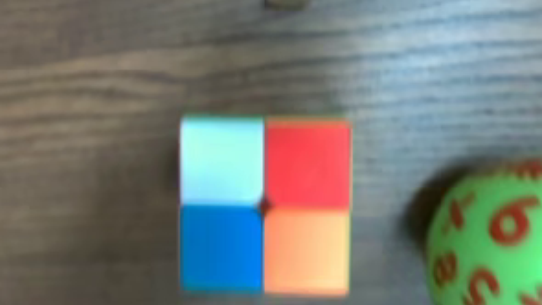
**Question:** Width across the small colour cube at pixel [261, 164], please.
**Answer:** Approx. 5 cm

